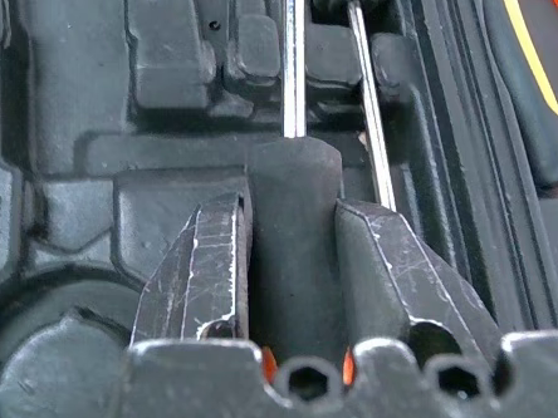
sensor-to-spot at (474, 170) distance (cm) = 13.4
distance camera to the spot at (436, 227) (cm) = 13.5
greater camera distance (the spot at (23, 288), the spot at (65, 37)) = spot at (65, 37)
